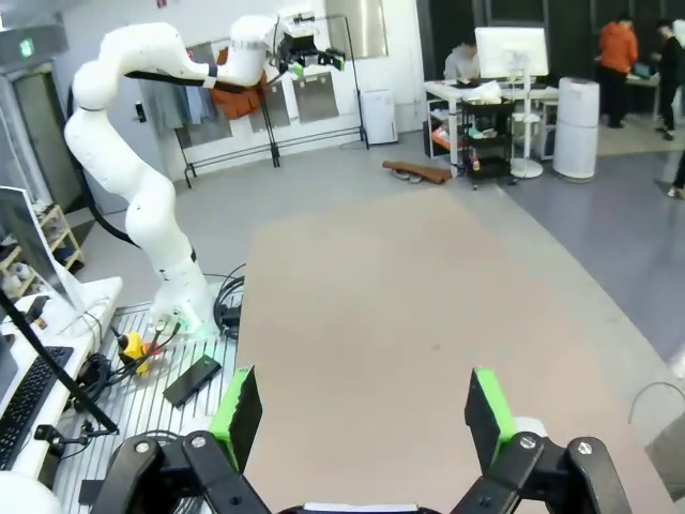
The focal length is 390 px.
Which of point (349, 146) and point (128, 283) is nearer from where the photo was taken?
point (128, 283)

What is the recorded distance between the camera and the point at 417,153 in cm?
379.9

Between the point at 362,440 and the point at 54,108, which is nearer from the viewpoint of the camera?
the point at 362,440

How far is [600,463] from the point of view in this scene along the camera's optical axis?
76 millimetres

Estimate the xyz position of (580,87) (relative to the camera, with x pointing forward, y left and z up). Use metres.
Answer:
(2.396, -1.839, 1.389)

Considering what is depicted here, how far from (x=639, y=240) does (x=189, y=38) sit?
445.3cm

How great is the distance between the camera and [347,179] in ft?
11.488

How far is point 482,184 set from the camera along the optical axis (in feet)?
9.980

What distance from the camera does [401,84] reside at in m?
4.052

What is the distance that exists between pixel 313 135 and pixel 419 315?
12.829 feet

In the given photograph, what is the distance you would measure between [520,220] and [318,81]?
267.1 cm

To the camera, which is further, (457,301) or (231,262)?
(231,262)

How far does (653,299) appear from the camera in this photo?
5.556 feet

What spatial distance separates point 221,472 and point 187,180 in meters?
4.615

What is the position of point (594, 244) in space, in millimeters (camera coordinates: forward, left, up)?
(2171, -1637, 141)

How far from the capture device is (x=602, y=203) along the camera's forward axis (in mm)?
2547

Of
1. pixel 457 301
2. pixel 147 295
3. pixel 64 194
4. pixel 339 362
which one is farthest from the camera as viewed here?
pixel 64 194

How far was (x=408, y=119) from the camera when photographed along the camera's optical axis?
4299 mm

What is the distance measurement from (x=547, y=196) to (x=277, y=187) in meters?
2.388

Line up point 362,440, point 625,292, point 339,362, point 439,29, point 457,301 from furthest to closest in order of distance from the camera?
point 439,29
point 625,292
point 457,301
point 339,362
point 362,440

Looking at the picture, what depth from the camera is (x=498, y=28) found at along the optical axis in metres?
2.466

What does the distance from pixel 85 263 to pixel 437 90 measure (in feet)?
11.605

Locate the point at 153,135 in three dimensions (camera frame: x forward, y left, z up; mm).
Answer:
(3429, 1904, 1310)
